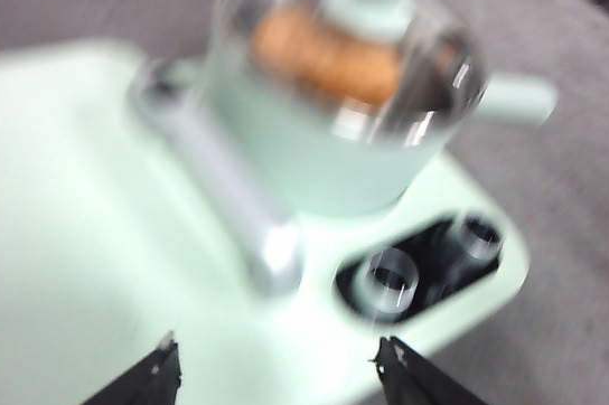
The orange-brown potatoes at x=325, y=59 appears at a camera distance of 0.28 m.
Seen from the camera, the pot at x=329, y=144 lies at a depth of 0.26 m.
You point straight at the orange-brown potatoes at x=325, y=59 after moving 0.02 m to the right and 0.06 m up.
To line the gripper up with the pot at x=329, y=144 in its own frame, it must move 0.02 m up.
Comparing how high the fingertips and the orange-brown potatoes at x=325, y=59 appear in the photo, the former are lower.
